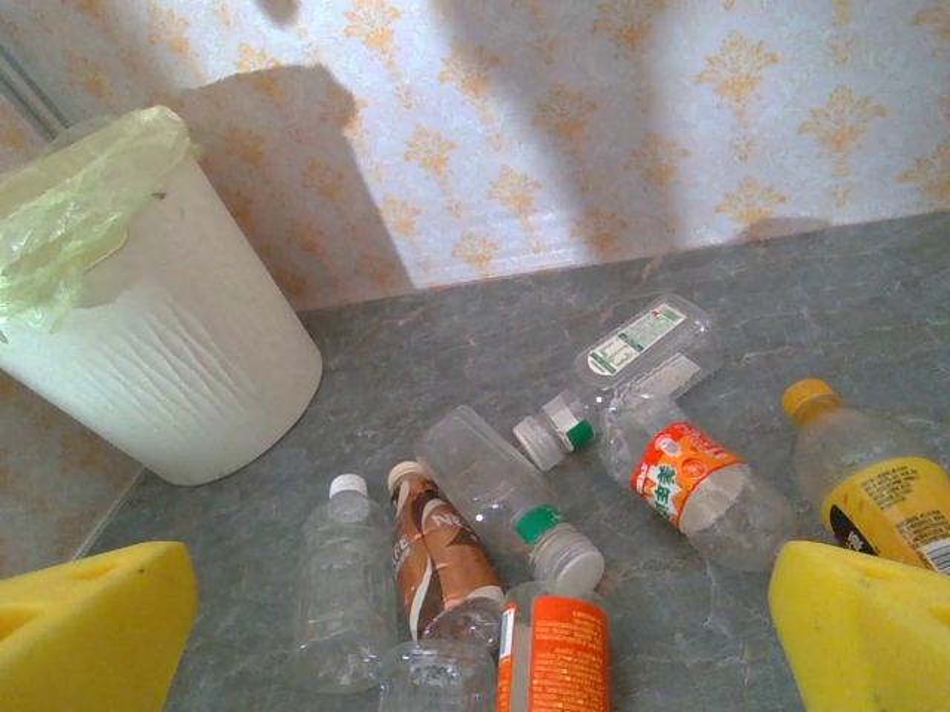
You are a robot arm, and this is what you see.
The orange-labelled bottle at pixel 557,653 is not as close as the yellow-labelled bottle at pixel 876,475 to which side edge of the photo, right or left?
=> Right
If a caption for this image read 'the orange-labelled bottle at pixel 557,653 is on the left, the yellow-labelled bottle at pixel 876,475 is on the right', would the caption contain an error?
=> No
